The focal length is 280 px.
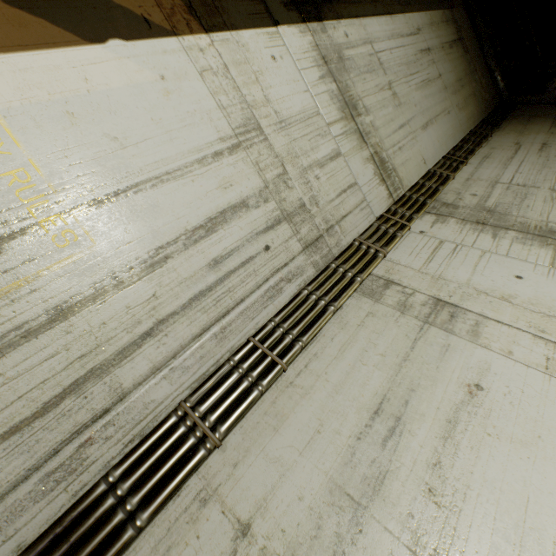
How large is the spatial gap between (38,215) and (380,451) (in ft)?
6.91

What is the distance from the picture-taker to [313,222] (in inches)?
97.8

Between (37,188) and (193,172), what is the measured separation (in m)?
0.86

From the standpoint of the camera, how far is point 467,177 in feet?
11.9

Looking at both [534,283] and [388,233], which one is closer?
[534,283]

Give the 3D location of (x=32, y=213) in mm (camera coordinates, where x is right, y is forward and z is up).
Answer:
(-1245, 1410, 328)

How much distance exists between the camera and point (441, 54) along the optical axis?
4727mm

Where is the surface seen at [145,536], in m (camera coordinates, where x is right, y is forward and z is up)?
(-0.59, 1.24, -1.16)

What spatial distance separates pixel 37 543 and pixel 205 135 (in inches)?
93.4

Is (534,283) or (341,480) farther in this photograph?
(534,283)

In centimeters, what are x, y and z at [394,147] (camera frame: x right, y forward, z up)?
(145, 344, 162)

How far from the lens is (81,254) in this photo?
4.91 feet

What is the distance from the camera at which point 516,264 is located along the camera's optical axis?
2.29 metres

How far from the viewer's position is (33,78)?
1.49 m

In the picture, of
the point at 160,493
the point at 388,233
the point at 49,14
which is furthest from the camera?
the point at 388,233

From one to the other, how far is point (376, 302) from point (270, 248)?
3.02 feet

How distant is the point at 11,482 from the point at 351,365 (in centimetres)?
177

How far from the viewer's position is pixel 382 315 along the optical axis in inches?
80.4

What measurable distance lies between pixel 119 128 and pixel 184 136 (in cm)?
40

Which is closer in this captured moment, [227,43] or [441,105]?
[227,43]

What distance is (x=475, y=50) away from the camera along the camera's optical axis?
577 centimetres

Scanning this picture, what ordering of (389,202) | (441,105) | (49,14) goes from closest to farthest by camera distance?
(49,14), (389,202), (441,105)

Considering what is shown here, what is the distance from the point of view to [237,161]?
214 centimetres
